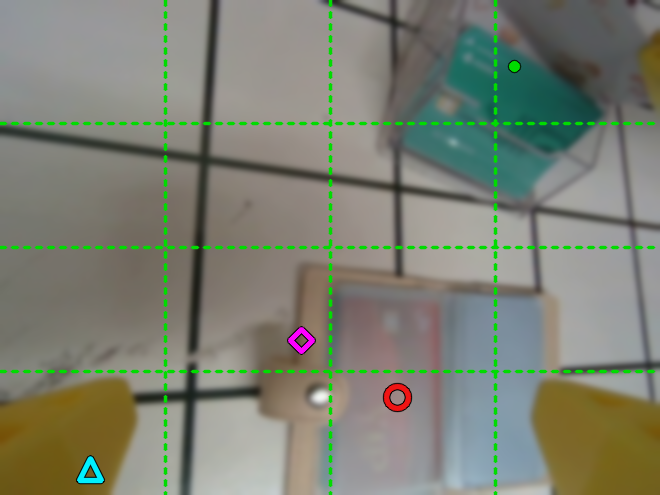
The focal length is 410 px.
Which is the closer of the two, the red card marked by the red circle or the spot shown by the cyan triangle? The spot shown by the cyan triangle.
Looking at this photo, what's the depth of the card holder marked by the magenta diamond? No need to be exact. 7 in.
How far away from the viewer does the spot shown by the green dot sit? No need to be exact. 8 in.
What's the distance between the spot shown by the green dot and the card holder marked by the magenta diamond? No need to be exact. 6 in.
